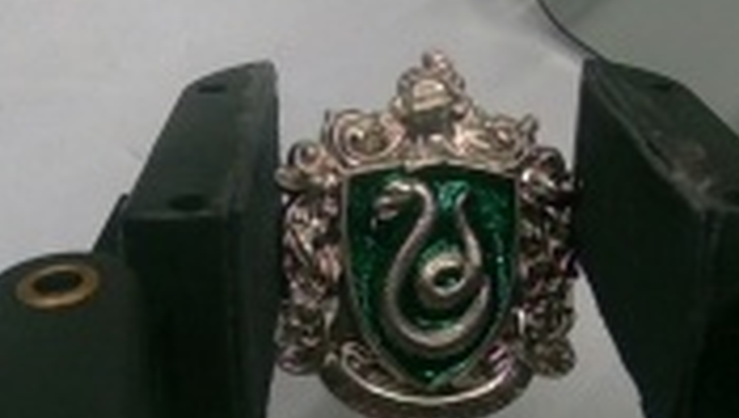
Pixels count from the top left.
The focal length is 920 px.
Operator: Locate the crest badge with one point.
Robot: (428, 247)
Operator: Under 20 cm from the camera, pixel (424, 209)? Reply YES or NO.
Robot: YES
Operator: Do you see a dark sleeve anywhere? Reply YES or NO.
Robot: NO
